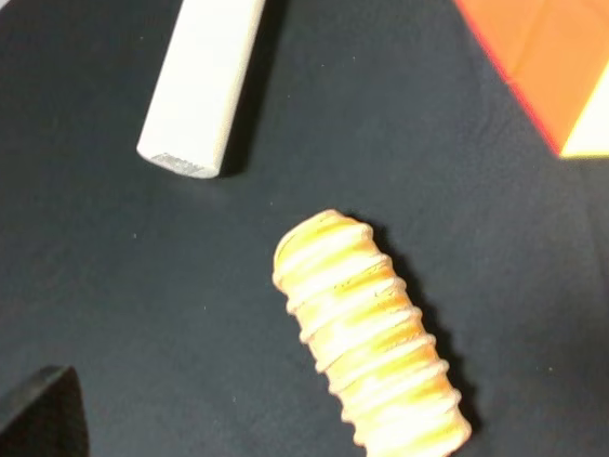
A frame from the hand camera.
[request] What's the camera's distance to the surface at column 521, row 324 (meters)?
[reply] 0.369 m
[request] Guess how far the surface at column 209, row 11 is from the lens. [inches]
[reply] 16.4 in
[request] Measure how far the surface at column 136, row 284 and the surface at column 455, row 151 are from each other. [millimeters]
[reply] 217 mm
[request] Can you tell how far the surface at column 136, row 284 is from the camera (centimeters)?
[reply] 42.1 cm
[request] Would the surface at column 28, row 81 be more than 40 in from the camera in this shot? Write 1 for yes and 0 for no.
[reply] 0
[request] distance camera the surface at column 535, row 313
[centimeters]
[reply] 36.9 cm
